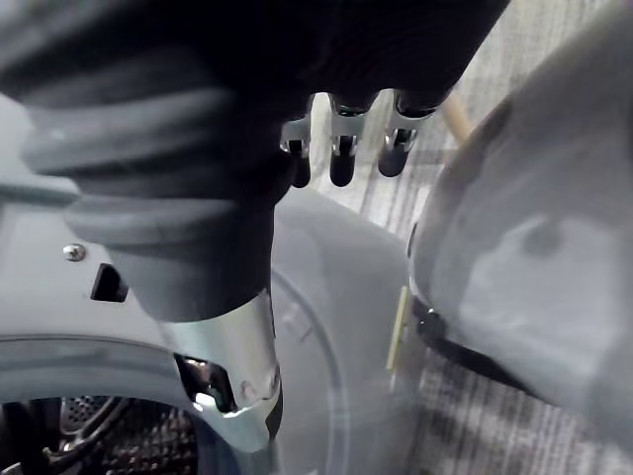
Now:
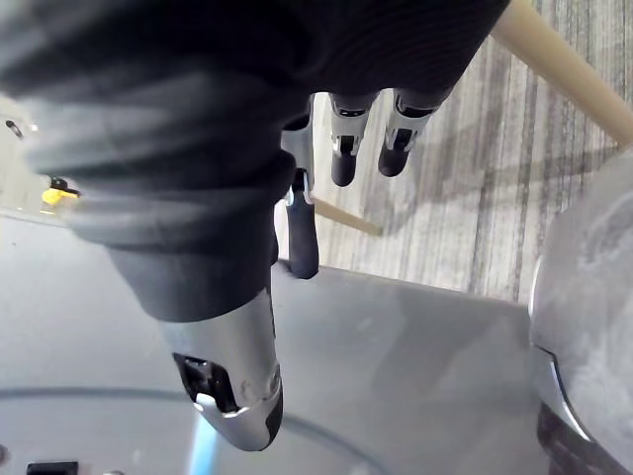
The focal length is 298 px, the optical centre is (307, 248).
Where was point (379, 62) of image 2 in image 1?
on the gripper
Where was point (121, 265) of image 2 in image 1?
on the gripper
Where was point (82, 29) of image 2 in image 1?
on the gripper
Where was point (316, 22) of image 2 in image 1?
on the gripper
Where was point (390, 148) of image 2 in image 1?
on the gripper
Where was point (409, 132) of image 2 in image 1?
on the gripper
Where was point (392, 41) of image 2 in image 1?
on the gripper
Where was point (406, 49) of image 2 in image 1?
on the gripper
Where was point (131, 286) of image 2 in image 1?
on the gripper
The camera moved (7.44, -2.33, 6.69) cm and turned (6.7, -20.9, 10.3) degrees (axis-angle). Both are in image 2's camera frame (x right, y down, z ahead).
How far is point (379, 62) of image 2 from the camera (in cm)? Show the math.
Match in image 1: it moves with the camera, so can't triangulate
Depth ≈ 6.6 cm
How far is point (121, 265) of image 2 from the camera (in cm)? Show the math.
Match in image 1: it moves with the camera, so can't triangulate
Depth ≈ 6.1 cm
